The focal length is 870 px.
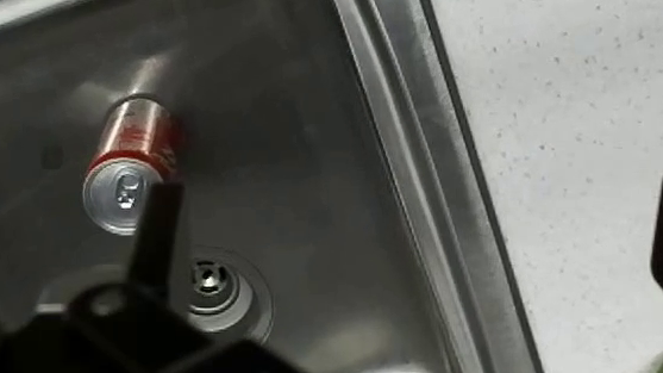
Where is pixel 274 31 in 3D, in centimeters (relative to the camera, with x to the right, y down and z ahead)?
(-4.0, -10.8, 60.0)

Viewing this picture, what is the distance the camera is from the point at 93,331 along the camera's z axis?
0.109m

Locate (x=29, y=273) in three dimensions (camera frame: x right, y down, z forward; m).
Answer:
(-0.233, 0.067, 0.662)

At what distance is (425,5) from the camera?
48.0 cm

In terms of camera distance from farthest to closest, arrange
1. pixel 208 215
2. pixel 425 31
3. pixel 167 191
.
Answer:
1. pixel 208 215
2. pixel 425 31
3. pixel 167 191

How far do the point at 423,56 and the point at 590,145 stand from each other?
11.8 cm

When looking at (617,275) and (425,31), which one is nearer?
(425,31)

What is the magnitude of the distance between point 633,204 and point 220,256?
29.9 cm

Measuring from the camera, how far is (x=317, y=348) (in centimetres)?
71.3

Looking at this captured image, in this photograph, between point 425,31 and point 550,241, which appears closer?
point 425,31

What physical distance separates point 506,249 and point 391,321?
170mm

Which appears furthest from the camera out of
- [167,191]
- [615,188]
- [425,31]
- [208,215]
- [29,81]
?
[208,215]

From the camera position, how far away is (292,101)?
624 mm

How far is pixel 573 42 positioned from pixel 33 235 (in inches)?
16.05

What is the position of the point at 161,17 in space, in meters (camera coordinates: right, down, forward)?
(-0.118, -0.117, 0.588)

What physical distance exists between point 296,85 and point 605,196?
0.217 m

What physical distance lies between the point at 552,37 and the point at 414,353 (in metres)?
0.292

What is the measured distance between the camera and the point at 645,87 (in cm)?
51.4

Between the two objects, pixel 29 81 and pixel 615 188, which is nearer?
pixel 615 188

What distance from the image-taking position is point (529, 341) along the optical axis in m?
0.573

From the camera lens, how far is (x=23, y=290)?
2.188ft

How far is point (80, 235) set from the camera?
2.143ft

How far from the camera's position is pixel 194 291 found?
686mm
